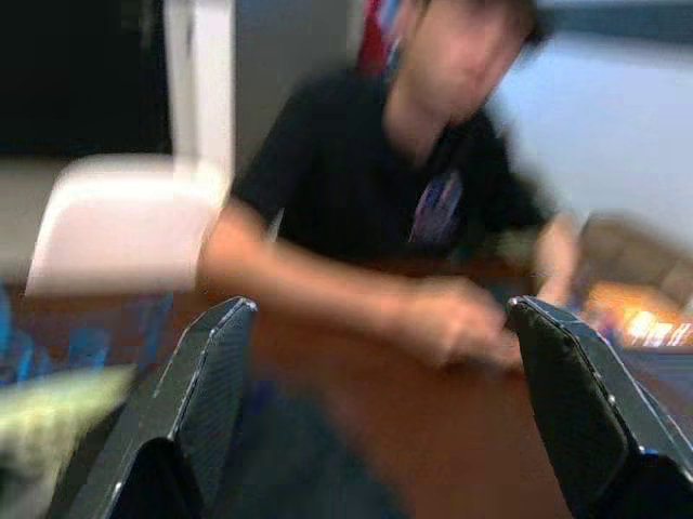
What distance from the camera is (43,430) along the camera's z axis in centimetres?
28.7

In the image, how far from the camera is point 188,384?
74mm

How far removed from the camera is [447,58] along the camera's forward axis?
0.534 meters

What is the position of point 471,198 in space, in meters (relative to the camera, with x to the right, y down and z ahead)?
(0.203, -0.103, 0.754)

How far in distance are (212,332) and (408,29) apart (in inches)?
22.75

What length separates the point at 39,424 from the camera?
0.287 m

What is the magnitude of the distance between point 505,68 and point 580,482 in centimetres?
56.8

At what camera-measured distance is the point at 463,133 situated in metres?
0.693

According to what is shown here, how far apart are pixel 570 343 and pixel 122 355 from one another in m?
0.488

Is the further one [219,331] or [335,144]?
[335,144]

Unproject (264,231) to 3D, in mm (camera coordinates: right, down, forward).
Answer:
(-119, -36, 597)

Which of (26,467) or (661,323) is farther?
(661,323)

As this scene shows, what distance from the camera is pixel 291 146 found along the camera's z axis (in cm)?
61.9

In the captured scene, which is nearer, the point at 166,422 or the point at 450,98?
the point at 166,422

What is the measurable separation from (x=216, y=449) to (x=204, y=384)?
0.014m

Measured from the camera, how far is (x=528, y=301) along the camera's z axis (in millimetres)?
106

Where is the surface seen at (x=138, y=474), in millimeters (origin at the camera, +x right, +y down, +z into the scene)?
(-31, 31, 62)

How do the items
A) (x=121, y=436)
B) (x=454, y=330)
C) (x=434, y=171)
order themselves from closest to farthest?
1. (x=121, y=436)
2. (x=454, y=330)
3. (x=434, y=171)

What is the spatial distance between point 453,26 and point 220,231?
1.248ft

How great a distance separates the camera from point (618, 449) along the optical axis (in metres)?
0.067

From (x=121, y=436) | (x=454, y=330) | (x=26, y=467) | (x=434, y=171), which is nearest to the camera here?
(x=121, y=436)

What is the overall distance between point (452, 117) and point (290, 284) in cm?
31.0

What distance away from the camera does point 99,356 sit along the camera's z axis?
0.465m
